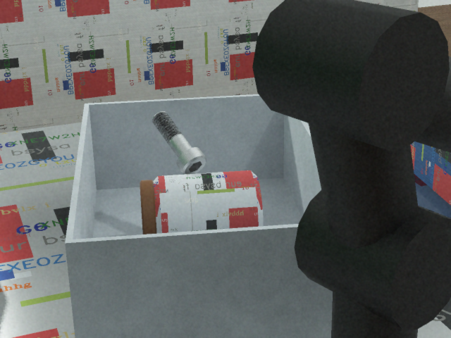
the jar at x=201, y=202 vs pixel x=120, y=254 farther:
jar at x=201, y=202
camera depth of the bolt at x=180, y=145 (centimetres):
90.3
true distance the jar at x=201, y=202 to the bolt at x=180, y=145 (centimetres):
8.2
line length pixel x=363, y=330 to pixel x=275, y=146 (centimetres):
54.1
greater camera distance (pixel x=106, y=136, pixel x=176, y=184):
pixel x=106, y=136
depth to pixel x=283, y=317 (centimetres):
73.2
